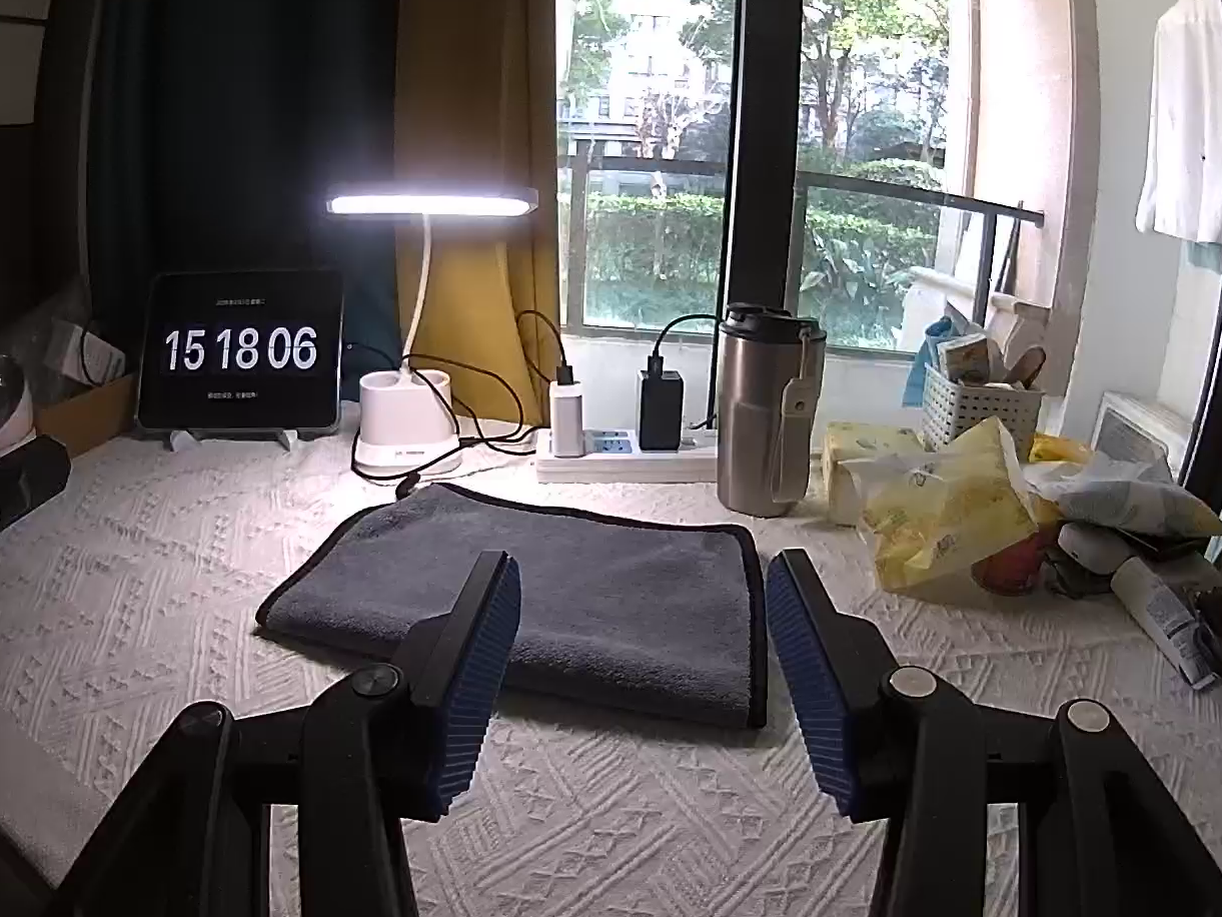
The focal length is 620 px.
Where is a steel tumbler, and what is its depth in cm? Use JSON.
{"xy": [767, 410], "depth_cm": 47.2}
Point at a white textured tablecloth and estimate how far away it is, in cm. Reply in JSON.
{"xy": [651, 847], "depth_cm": 20.7}
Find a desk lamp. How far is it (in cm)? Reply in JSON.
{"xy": [411, 345], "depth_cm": 57.7}
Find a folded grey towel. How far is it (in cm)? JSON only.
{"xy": [541, 606], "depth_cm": 35.6}
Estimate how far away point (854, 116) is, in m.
2.113
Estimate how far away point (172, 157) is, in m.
0.545
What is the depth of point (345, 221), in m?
0.585
